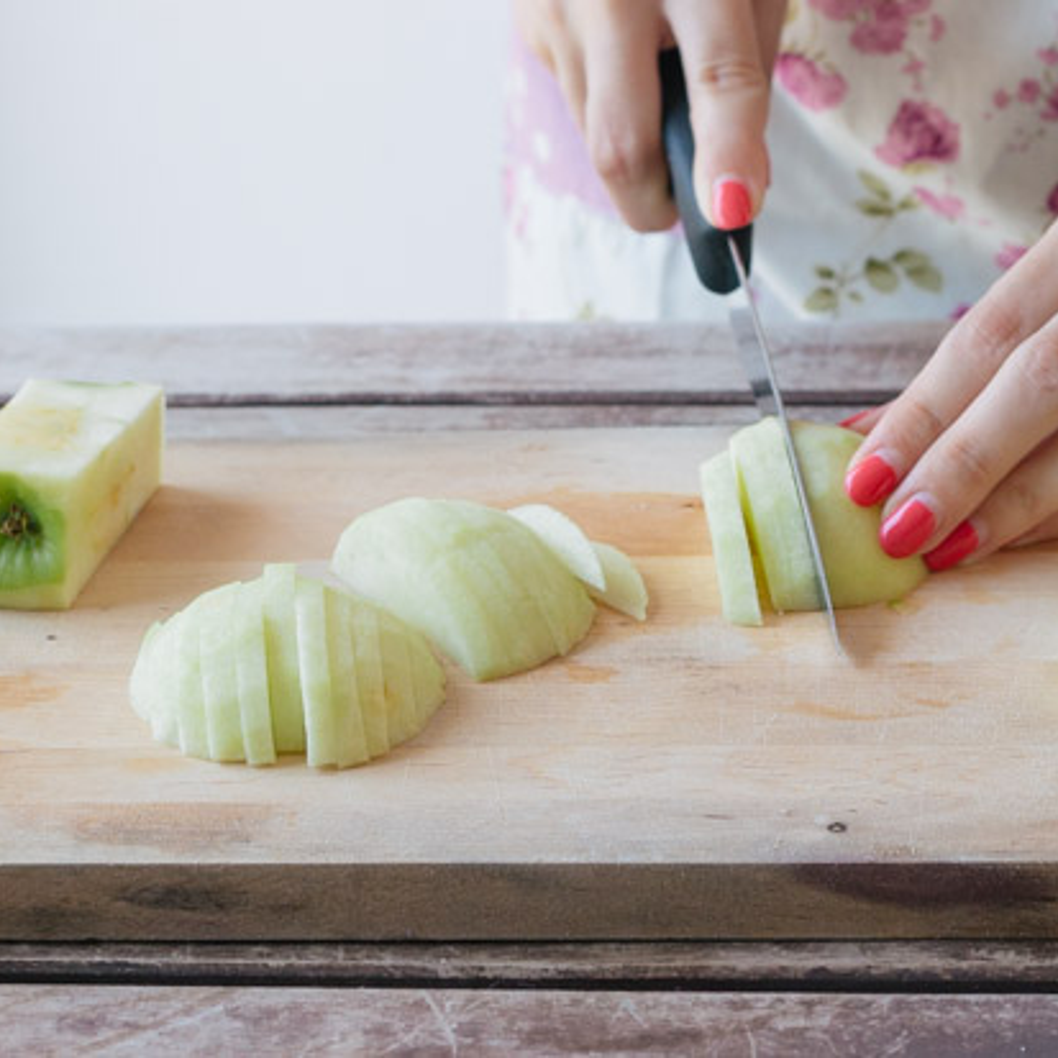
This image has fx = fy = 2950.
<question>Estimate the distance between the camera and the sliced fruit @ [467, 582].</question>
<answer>27.4 inches</answer>
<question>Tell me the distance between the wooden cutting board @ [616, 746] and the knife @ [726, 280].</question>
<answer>6.3 inches</answer>
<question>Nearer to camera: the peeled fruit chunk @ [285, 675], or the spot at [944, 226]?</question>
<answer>The peeled fruit chunk @ [285, 675]</answer>
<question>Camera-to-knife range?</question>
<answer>30.3 inches</answer>
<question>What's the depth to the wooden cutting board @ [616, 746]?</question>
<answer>26.1 inches</answer>
